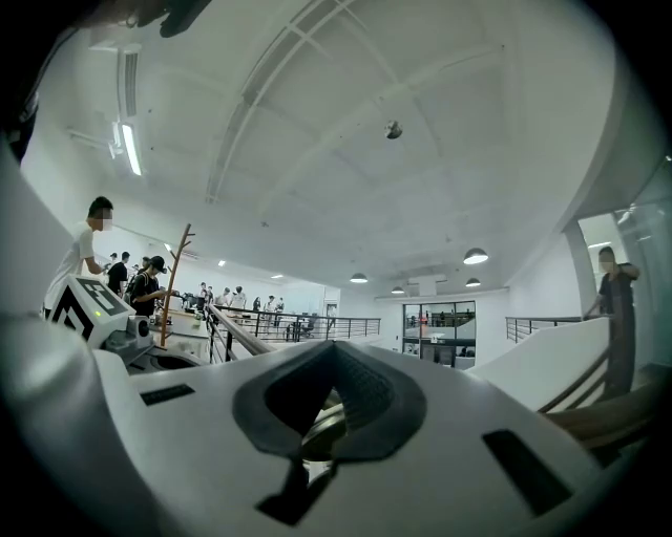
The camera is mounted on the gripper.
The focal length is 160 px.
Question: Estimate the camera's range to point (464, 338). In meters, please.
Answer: roughly 4.64 m

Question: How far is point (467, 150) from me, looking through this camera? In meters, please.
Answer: roughly 1.80 m

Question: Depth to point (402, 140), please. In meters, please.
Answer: roughly 1.99 m

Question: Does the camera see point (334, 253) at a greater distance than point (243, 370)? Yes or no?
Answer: yes

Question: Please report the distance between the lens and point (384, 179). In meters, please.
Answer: roughly 2.75 m

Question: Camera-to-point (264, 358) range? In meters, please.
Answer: roughly 0.07 m

